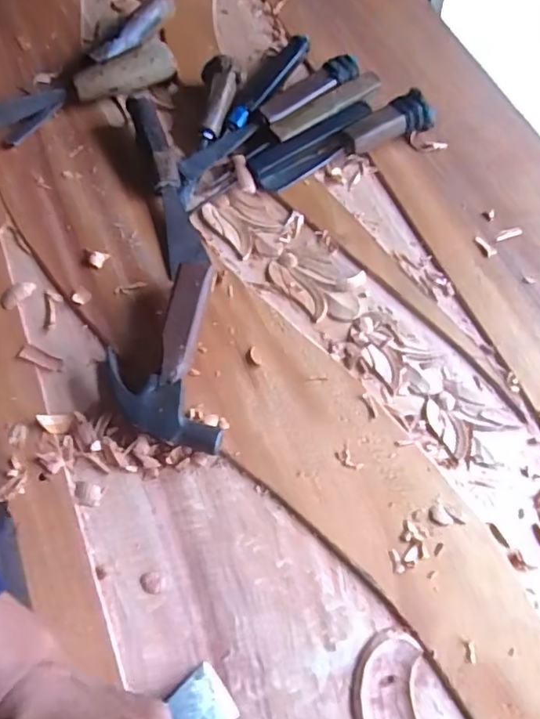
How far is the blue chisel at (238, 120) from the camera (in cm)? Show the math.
Edge pixels: (304, 36), (179, 195)
True size ≈ 20.6 cm
Apparent size = sqrt((304 - 179)^2 + (195 - 36)^2) = 202 px
Focal length ≈ 560 px
Distance from the camera = focal length * true size / apparent size = 560 * 20.6 / 202 = 57.1 cm
